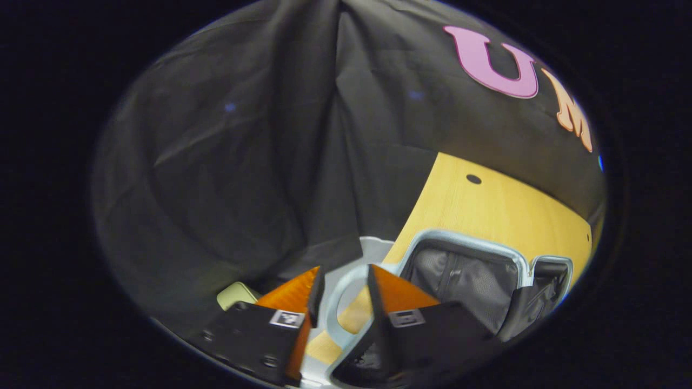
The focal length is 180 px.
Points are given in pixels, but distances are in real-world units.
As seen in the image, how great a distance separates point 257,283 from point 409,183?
892 millimetres

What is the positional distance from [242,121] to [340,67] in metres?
0.406

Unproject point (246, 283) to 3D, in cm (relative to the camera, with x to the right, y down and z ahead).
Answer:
(-45.2, 44.1, 60.3)

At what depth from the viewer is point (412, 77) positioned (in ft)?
1.322

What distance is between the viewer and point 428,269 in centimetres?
20.4

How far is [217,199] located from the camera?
400 millimetres

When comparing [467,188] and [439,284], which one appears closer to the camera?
[439,284]

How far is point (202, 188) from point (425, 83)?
2.508 ft

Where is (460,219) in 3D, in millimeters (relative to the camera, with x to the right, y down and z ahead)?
(251, 51, 314)

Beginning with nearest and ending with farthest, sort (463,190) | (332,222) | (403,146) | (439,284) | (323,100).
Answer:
(439,284)
(463,190)
(323,100)
(403,146)
(332,222)

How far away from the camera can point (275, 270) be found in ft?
2.404

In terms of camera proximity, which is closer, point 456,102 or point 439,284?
point 439,284

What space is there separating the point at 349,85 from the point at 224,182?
0.555m

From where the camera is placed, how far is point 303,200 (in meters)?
0.683

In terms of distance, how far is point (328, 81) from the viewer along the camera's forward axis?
1.533 feet

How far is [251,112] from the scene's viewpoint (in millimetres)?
359

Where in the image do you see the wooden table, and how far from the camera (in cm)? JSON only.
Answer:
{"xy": [486, 208], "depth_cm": 32.9}

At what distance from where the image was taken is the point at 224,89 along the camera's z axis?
10.75 inches
